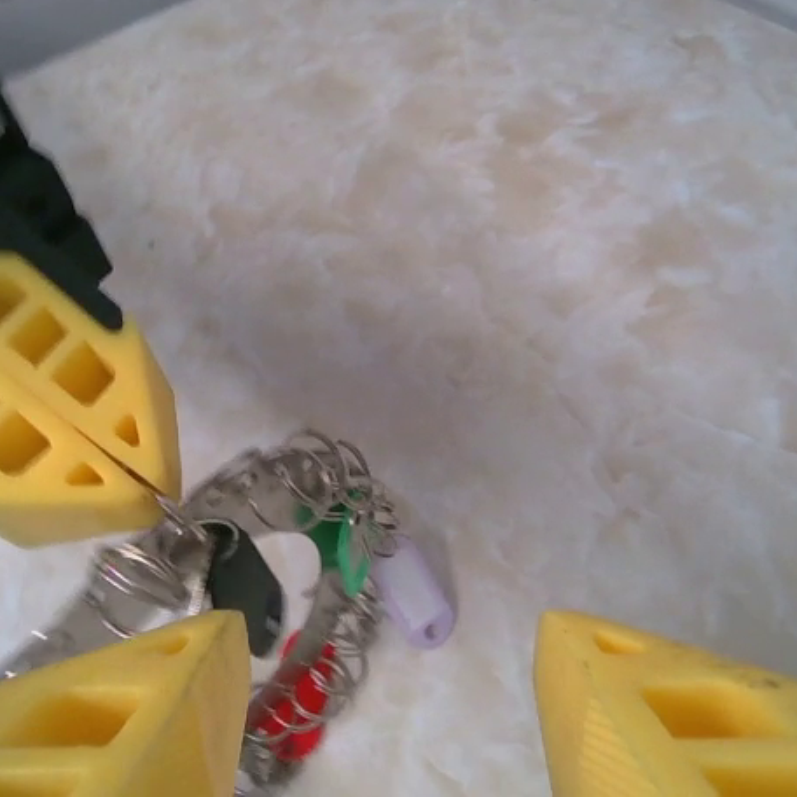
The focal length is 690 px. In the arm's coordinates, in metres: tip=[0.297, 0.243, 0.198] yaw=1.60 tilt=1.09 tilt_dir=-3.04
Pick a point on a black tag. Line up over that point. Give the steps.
Black tag: pixel (242, 582)
Where the gripper would land: (462, 794)
Offset right in the picture ~ -0.044 m
Offset up in the picture ~ 0.032 m
Picture right, in the arm's axes = (cos(yaw), sin(yaw)) = (cos(1.60), sin(1.60)) = (-0.029, 1.000)
Picture up, in the arm's axes = (-sin(yaw), cos(yaw)) = (-1.000, -0.029)
Move = offset right * picture right + offset up * picture up = -0.044 * (-0.029, 1.000) + 0.032 * (-1.000, -0.029) = (-0.031, -0.045) m
Target = tip + move = (0.297, 0.243) + (-0.031, -0.045) = (0.266, 0.198) m
Distance to move = sqrt((-0.031)**2 + (-0.045)**2) = 0.055 m
Lined up before moving (within 0.02 m)? 0.055 >= 0.02, so no
